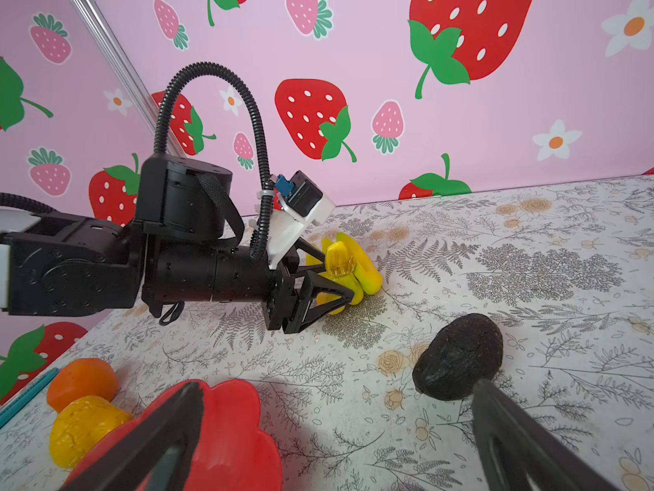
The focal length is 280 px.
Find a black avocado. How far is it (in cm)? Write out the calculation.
Pixel: (461, 357)
Endpoints: (433, 397), (492, 320)
Size in the image = √((492 - 433)² + (397 - 320)²) = 97 px
Actual size ≈ 8.4 cm
Distance = focal length · actual size / size in the image = 280 · 8.4 / 97 = 24.2 cm
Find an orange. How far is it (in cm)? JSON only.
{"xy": [86, 377], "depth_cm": 39.3}
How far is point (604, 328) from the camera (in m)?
0.263
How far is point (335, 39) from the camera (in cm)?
51.4
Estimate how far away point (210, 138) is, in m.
0.781
